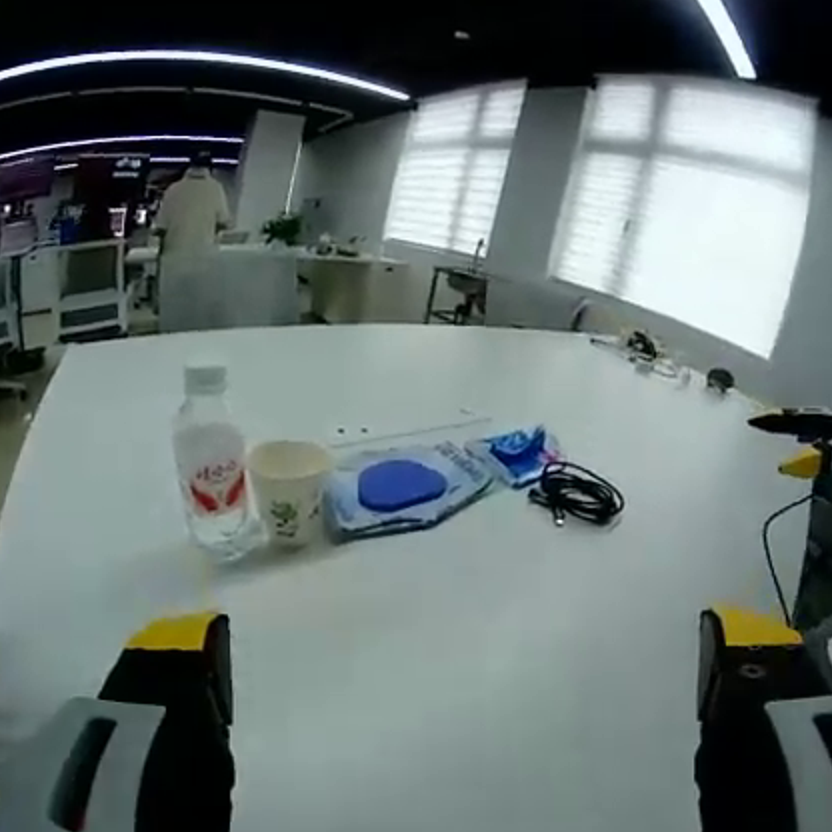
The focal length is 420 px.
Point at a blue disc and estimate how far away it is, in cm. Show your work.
Pixel: (397, 491)
Edge pixels: (359, 486), (447, 486)
Size in pixels = 447 - 359 = 88 px
True size: about 10.3 cm
Depth = focal length * true size / size in pixels = 420 * 10.3 / 88 = 49.2 cm
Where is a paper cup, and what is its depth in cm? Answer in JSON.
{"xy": [291, 491], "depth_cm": 32.7}
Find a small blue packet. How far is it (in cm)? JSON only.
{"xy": [517, 449], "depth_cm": 59.1}
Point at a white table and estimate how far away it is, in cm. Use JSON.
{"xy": [415, 639], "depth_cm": 30.3}
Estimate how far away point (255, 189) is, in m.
4.57
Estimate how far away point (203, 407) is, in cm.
25.9
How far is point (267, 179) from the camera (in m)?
4.61
